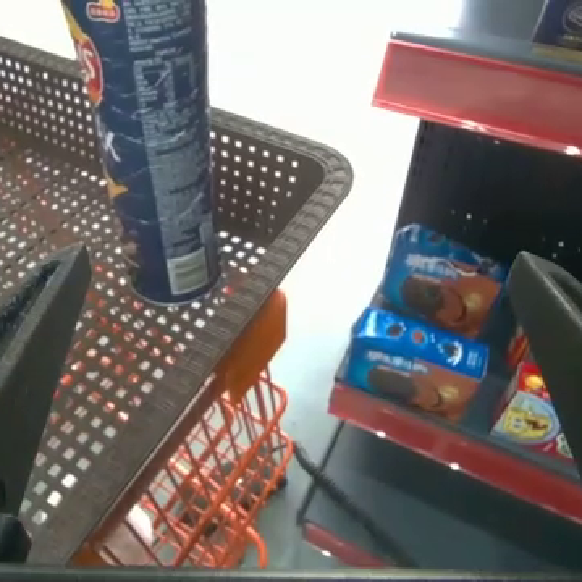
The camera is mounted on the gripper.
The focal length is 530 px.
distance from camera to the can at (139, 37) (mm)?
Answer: The camera is 216 millimeters from the can at (139, 37).
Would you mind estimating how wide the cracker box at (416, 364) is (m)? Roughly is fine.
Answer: It measures about 0.14 meters.
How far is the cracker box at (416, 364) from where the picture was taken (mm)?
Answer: Its depth is about 580 millimeters.
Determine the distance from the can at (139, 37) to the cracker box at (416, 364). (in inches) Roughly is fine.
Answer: Straight line: 18 inches.
